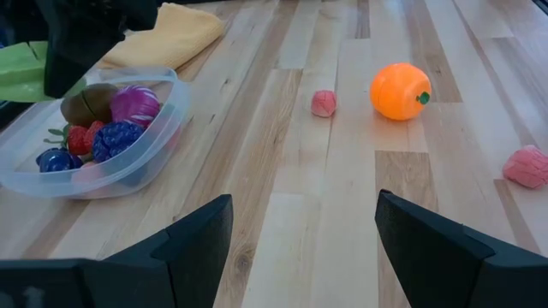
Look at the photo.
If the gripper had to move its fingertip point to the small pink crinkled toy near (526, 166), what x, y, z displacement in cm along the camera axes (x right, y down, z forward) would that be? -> [17.9, -1.2, 9.9]
